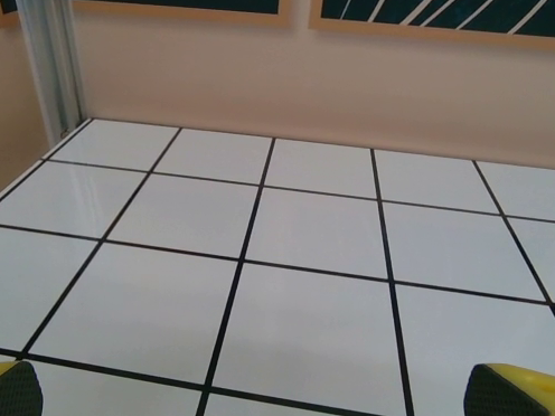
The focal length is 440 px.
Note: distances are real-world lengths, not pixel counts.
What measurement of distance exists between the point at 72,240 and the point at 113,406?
141mm

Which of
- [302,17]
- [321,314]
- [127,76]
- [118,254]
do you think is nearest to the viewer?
[321,314]

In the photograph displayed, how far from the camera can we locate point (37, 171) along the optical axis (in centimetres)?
37.8

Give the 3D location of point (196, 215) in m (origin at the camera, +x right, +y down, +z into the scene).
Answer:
(-0.063, 0.006, 0.342)

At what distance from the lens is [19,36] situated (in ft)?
1.373

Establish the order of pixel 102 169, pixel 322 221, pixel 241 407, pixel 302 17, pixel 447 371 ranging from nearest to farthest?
1. pixel 241 407
2. pixel 447 371
3. pixel 322 221
4. pixel 102 169
5. pixel 302 17

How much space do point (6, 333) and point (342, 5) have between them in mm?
392

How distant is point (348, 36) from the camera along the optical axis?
446 millimetres

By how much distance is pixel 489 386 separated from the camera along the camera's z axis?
0.287 feet

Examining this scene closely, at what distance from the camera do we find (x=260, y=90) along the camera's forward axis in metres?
0.483

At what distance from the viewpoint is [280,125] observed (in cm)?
50.1

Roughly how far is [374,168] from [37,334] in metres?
0.317

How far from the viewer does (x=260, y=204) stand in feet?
1.189

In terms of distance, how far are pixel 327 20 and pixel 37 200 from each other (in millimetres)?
314

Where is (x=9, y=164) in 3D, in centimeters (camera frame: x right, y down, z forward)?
(-26.6, -4.3, 42.1)

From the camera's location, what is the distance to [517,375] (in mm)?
84

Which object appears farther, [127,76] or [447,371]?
[127,76]

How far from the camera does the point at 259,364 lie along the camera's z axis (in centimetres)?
23.2

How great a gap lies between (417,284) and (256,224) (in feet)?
0.402

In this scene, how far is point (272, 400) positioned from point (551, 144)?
1.381 feet

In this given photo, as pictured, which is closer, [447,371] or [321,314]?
[447,371]

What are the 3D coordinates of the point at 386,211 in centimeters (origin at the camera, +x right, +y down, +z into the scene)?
(8.8, 0.3, 36.7)
